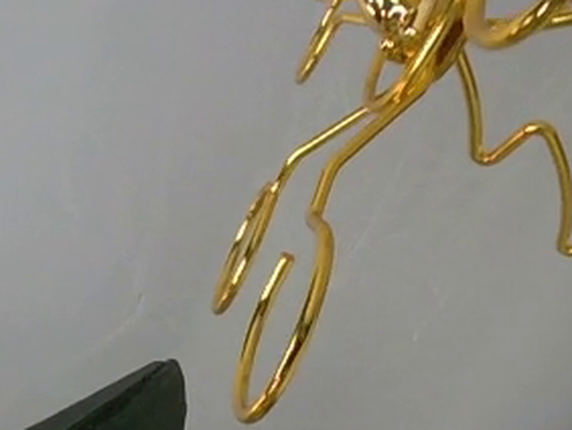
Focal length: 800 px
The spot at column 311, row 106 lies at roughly 45.1 centimeters from the camera.
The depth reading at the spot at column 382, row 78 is 44.6 centimeters.
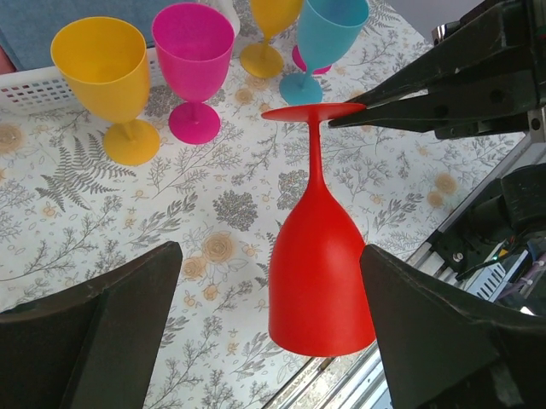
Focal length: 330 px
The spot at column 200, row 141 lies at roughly 48.4 centimeters from the camera.
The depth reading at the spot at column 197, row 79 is 35.7 centimeters.
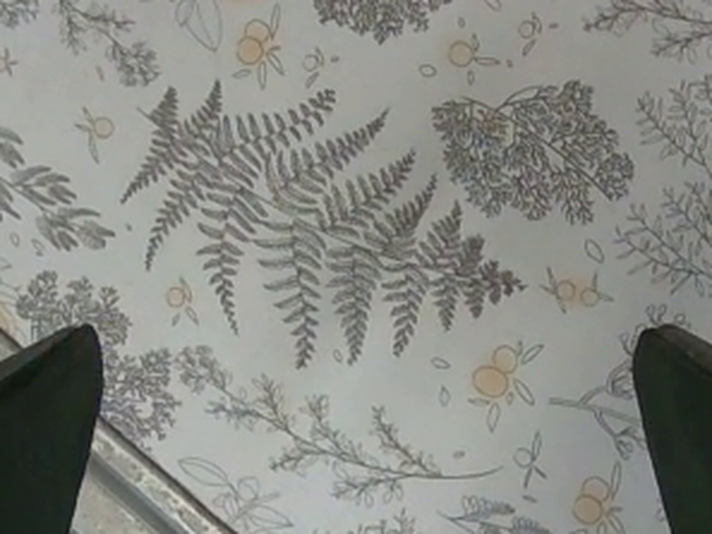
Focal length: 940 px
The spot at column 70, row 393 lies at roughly 13.5 centimeters from the camera.
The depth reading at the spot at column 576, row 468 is 34.5 centimeters.
